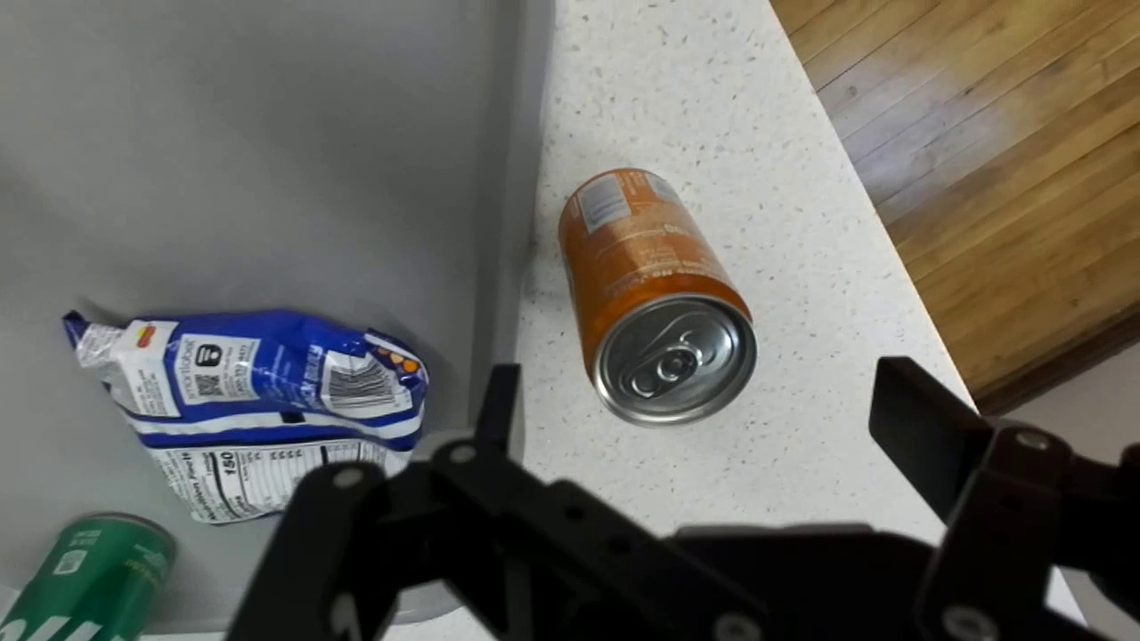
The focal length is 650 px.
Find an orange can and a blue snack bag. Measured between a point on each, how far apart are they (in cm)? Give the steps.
Orange can: at (664, 293), depth ≈ 19.5 cm
Blue snack bag: at (286, 375), depth ≈ 26.3 cm
Gap across the image ≈ 14.6 cm
Depth gap = 26.3 − 19.5 = 6.8 cm
Distance = √(gap across the image² + depth gap²) = √(14.6² + 6.8²) = 16.1 cm
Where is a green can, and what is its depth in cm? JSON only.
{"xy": [94, 574], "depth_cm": 31.6}
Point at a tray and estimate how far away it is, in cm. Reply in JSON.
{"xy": [267, 177], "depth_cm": 25.6}
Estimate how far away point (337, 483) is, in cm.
10.5
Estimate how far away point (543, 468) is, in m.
0.364
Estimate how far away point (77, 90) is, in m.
0.233
